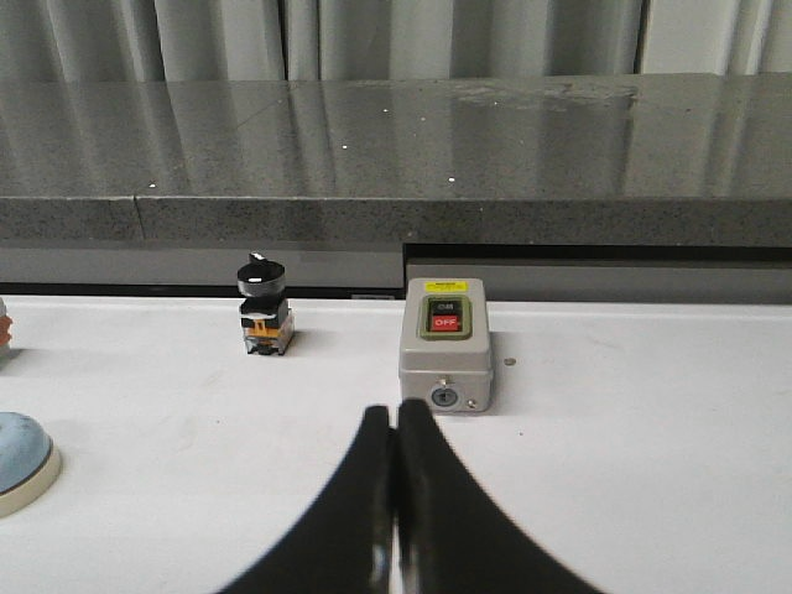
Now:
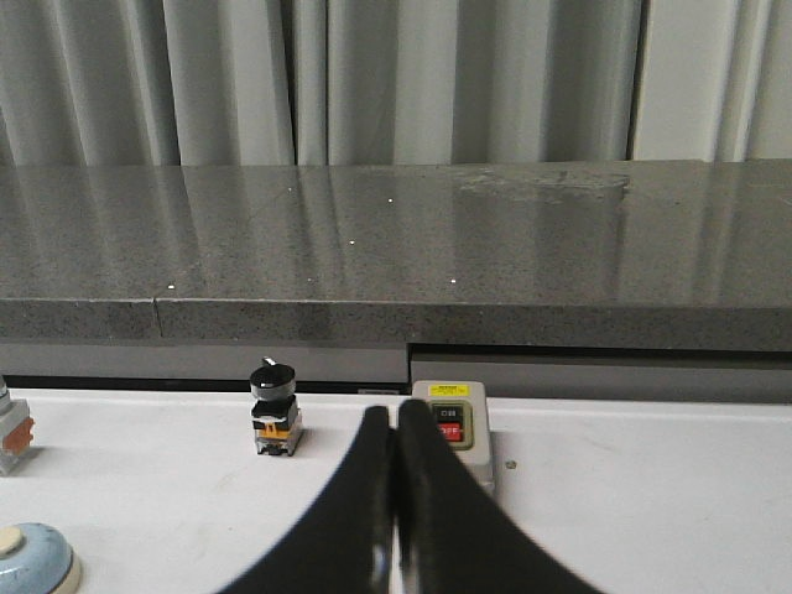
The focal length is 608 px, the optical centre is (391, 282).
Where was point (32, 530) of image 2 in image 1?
[6, 418]
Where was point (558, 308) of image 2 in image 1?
[563, 203]
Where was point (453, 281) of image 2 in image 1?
[452, 180]
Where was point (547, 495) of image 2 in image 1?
[547, 389]
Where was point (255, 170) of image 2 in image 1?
[243, 84]
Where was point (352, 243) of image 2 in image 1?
[344, 147]
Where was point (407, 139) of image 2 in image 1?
[404, 53]
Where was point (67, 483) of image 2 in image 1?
[48, 381]
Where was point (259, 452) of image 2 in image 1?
[248, 351]
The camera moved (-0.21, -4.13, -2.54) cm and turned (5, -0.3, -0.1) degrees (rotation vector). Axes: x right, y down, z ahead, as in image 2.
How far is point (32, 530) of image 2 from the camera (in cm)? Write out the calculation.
Same point in image 1: (6, 418)
Lens distortion: small
With the camera's turn undone = (6, 418) rotated by (-5, 0.3, 0.1) degrees = (1, 474)
Shift in y = 474 - 530 = -56 px
Pixels from centre = 474 - 282 = 192 px
Depth = (focal length × move down - pixels from centre × move ahead) / shift = (608 × (-4.13) - 192 × (-2.54)) / (-56) = (-2511.04 - (-487.68)) / (-56) = -2023.36 / (-56) = 36.1 cm
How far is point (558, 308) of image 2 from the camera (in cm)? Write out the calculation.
Same point in image 1: (563, 203)
Lens distortion: small
With the camera's turn undone = (563, 203) rotated by (-5, 0.3, 0.1) degrees = (565, 257)
Shift in y = 257 - 308 = -51 px
Pixels from centre = 257 - 282 = -25 px
Depth = (focal length × move down - pixels from centre × move ahead) / shift = (608 × (-4.13) - (-25) × (-2.54)) / (-51) = (-2511.04 - 63.5) / (-51) = -2574.54 / (-51) = 50.5 cm
